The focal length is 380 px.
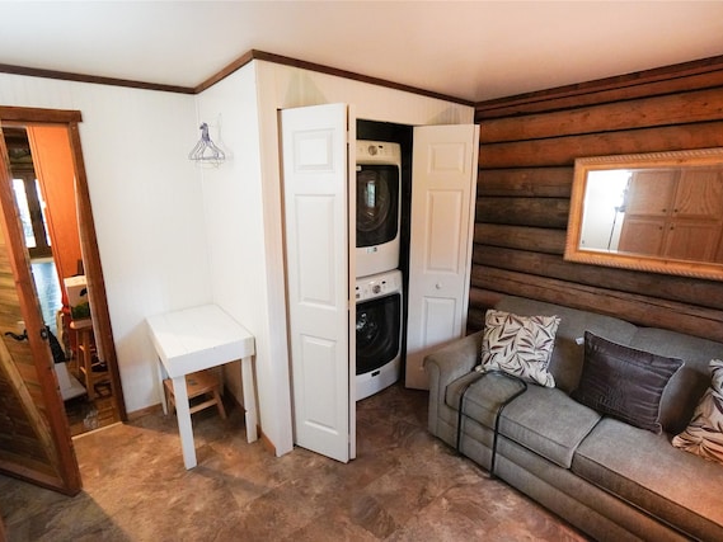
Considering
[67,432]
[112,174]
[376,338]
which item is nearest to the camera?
[67,432]

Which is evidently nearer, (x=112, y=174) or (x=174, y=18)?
(x=174, y=18)

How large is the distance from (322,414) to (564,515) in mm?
1352

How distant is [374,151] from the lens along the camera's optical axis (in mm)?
2600

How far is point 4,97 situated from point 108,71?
0.54 m

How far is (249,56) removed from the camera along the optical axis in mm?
1818

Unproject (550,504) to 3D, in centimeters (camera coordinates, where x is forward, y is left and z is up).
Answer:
(195, -96, -119)

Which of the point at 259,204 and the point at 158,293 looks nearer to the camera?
the point at 259,204

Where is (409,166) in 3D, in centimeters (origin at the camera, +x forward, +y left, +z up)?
(296, -37, 82)

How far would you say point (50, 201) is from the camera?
10.7ft

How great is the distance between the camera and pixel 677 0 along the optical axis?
139cm

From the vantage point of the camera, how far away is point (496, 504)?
80.3 inches

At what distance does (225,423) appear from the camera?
266 centimetres

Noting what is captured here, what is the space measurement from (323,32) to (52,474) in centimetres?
274

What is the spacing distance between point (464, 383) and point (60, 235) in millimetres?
3733

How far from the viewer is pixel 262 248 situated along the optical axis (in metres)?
2.05

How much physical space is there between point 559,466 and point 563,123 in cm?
209

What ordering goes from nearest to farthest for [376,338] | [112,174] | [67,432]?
[67,432] < [112,174] < [376,338]

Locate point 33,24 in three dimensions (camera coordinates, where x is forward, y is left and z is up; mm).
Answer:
(1453, 1322, 992)

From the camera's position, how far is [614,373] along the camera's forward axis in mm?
2047

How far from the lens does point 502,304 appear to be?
2.81 meters

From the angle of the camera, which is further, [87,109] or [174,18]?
[87,109]

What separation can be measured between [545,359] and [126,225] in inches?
112
